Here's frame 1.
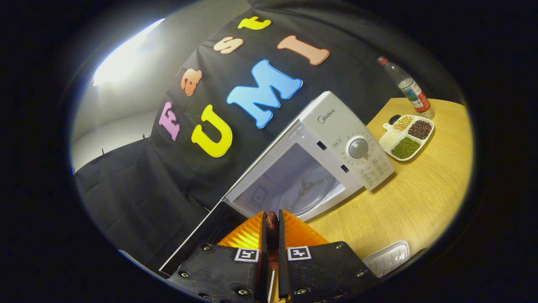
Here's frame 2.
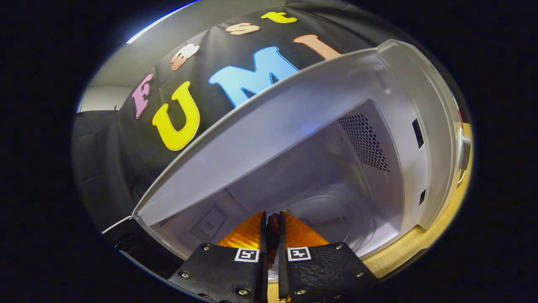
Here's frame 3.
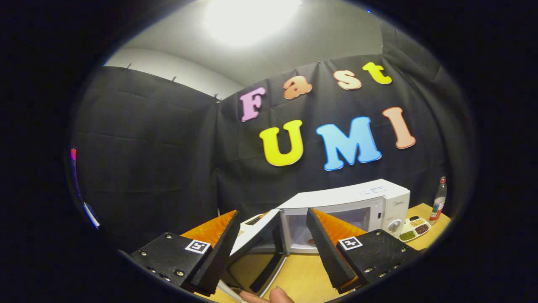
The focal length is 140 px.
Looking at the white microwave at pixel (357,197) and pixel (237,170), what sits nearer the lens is the white microwave at pixel (357,197).
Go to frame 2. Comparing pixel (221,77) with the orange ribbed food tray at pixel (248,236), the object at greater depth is pixel (221,77).
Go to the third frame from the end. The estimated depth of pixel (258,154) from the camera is 29.7 in.
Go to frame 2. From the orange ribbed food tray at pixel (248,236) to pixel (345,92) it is 4.9 in.
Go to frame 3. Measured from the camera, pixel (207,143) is 42.9 in away.
